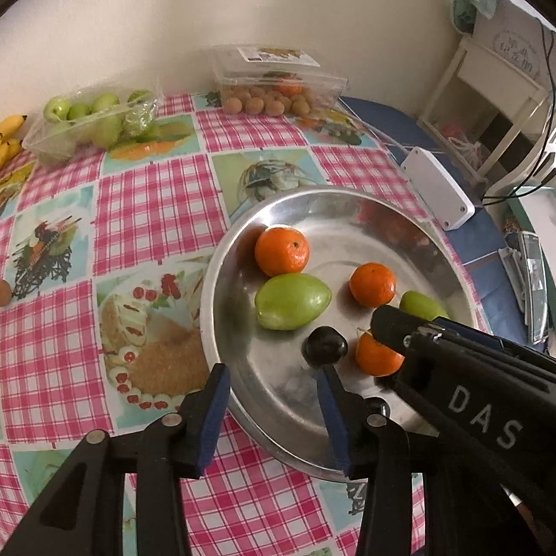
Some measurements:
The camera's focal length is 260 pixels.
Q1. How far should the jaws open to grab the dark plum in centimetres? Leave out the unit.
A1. 3.1

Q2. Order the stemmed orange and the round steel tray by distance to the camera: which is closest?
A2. stemmed orange

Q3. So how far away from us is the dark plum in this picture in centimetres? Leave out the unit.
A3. 16.8

